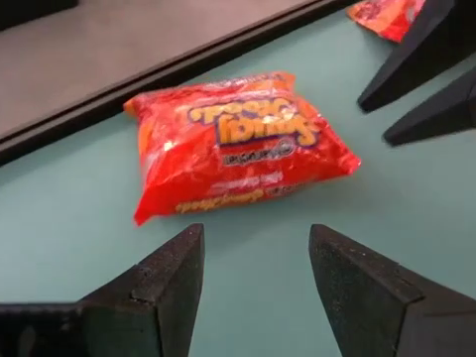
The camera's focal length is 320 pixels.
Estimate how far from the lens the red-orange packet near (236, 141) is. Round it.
21 cm
